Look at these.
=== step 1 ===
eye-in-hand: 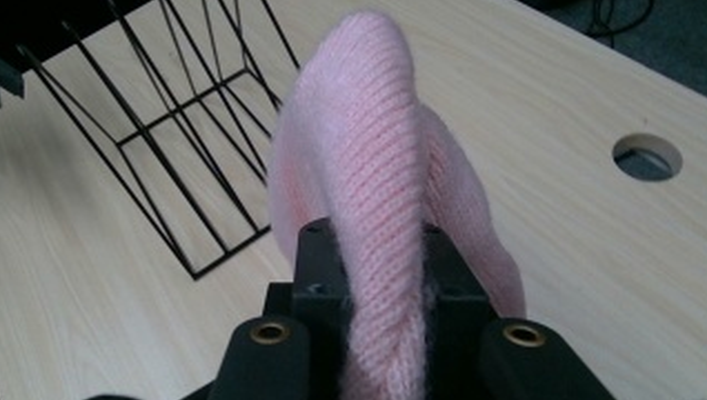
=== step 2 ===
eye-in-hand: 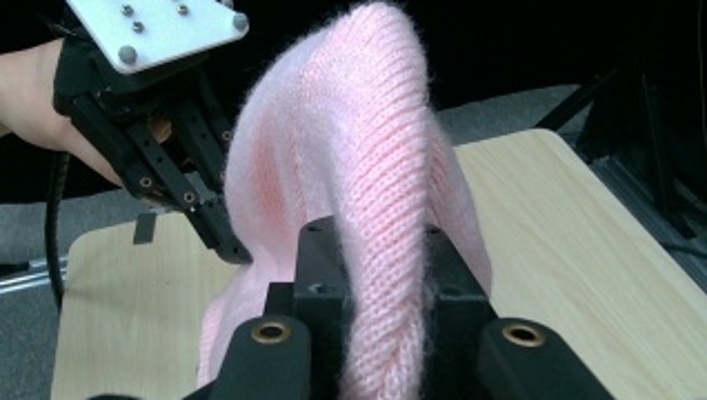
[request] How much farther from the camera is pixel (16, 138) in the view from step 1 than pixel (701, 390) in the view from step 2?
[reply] 4.2 in
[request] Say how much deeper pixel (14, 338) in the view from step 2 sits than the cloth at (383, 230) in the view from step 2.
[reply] 42.6 in
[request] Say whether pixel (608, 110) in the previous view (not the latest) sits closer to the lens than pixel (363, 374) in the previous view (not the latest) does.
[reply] no
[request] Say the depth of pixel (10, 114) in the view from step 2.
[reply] 10.1 in
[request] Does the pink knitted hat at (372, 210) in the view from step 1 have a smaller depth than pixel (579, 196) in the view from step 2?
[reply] yes
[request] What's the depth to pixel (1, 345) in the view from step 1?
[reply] 14.5 in
